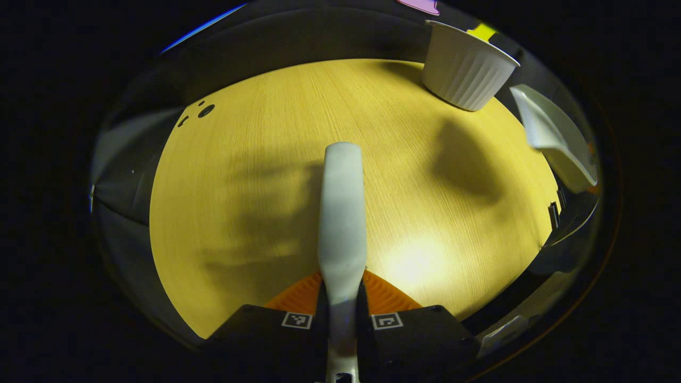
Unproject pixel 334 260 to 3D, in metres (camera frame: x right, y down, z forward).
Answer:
(-0.004, 0.048, 0.103)

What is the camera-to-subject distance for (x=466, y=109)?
0.260 metres

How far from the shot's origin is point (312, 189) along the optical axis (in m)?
0.202

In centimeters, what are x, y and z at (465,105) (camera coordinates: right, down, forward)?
(27.4, -22.3, 24.8)

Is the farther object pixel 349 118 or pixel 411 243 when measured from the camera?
pixel 349 118

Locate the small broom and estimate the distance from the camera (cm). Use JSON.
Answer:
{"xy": [342, 213], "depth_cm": 11.4}

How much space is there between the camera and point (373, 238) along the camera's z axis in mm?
181

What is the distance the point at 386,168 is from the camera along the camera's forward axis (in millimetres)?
212

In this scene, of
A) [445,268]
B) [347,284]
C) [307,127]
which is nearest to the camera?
[347,284]

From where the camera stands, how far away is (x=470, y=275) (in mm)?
151

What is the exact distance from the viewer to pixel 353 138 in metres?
0.229

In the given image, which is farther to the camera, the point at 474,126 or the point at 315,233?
the point at 474,126

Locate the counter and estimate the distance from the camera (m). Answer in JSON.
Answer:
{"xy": [255, 175], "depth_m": 0.211}

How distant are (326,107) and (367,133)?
9.5 centimetres

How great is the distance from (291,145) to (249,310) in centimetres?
22.5

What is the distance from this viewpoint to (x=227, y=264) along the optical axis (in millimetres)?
166

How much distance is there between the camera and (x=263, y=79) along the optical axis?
1.025 feet

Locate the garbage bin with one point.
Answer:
(468,69)

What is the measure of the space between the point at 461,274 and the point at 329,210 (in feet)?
0.641

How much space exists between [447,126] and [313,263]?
324 mm
